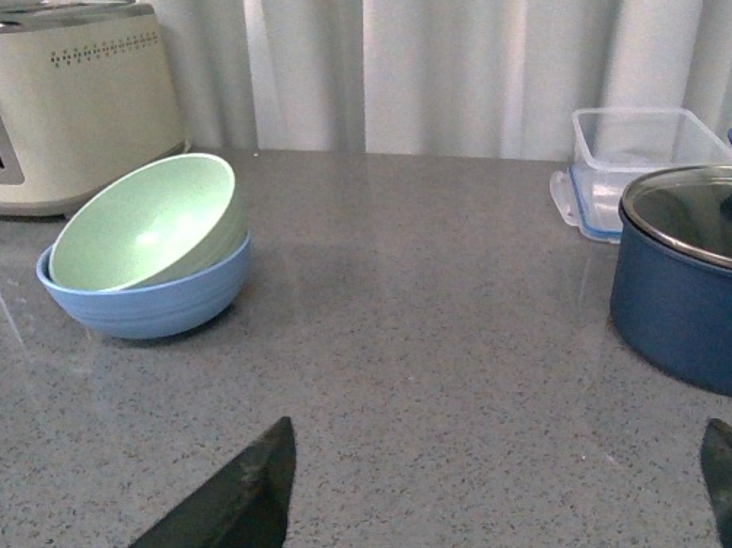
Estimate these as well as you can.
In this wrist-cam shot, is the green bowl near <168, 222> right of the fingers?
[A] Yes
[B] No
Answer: [B]
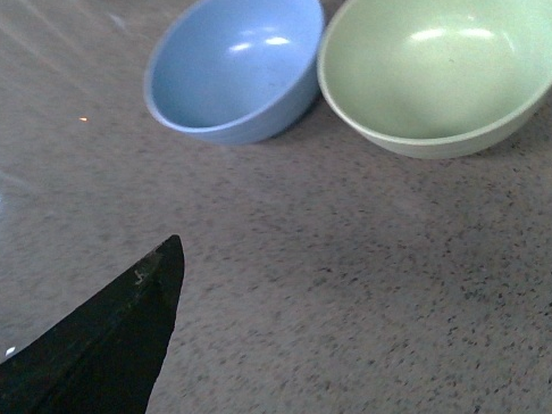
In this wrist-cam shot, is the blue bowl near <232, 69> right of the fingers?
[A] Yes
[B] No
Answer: [B]
